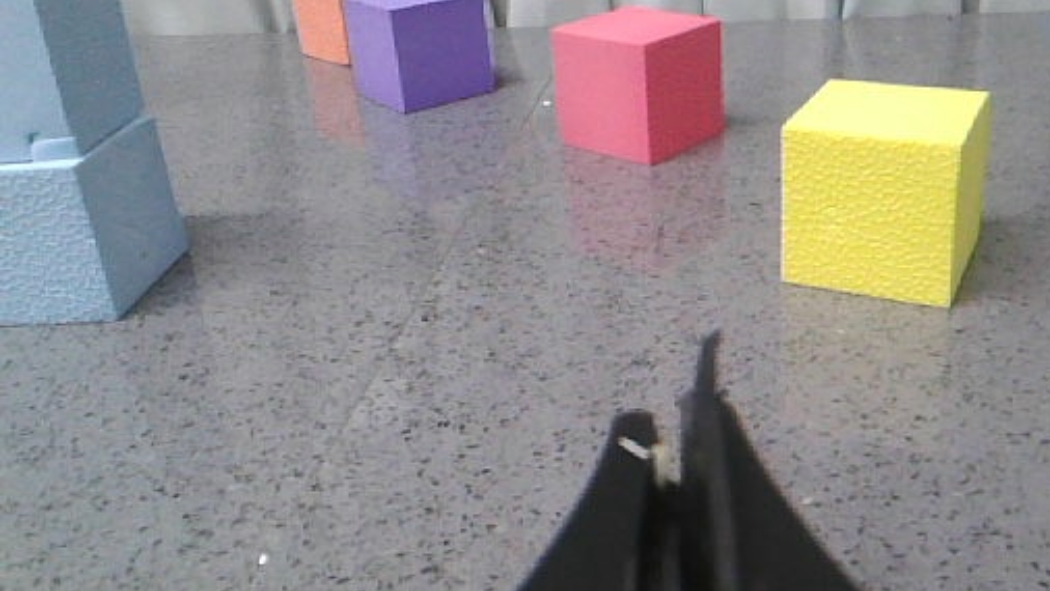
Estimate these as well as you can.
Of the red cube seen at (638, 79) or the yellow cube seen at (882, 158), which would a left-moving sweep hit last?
The red cube
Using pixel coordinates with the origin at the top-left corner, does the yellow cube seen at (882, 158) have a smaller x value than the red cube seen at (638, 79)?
No
